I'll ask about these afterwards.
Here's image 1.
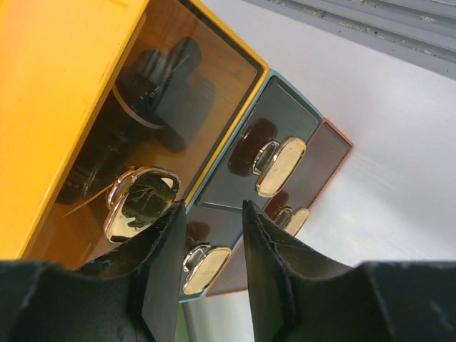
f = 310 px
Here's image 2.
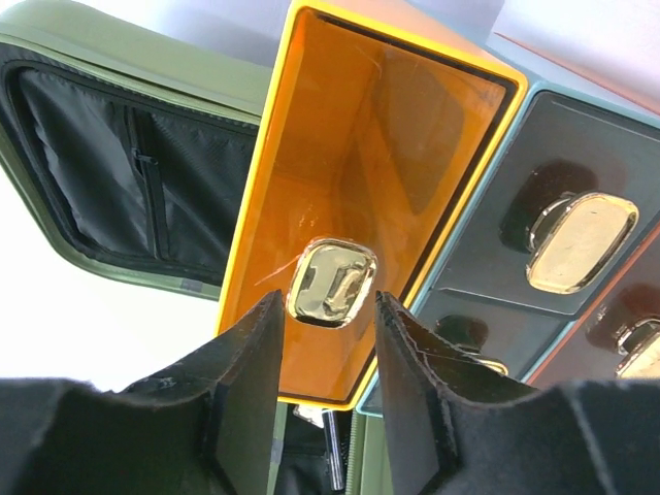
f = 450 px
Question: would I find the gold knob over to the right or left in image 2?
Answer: right

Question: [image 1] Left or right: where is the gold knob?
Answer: left

